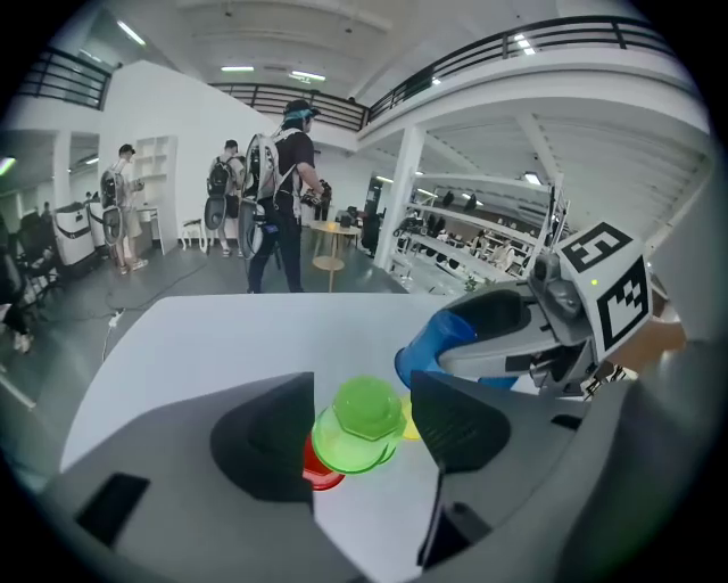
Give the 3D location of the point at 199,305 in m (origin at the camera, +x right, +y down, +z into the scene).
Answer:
(-0.414, 0.043, 0.348)

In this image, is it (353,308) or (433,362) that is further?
(353,308)

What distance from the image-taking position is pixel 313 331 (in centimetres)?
38.4

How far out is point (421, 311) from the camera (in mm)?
559

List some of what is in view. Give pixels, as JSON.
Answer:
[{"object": "green cup", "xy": [362, 424]}, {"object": "red cup", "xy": [319, 469]}]

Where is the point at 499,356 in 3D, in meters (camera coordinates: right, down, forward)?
(0.102, 0.050, 0.103)

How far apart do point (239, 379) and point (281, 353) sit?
93 mm

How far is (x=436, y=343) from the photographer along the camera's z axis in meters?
0.15

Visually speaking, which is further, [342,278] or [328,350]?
[342,278]

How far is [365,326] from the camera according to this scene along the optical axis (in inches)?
17.31

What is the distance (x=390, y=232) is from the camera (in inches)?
124.82

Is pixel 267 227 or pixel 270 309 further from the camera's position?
pixel 267 227

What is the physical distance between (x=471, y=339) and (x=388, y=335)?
1.005 feet

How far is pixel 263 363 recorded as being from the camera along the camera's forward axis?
283 mm

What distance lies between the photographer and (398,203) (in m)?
2.94

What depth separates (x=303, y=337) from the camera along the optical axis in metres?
0.36

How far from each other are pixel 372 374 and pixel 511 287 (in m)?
0.28

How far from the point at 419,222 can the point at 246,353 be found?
3.07m
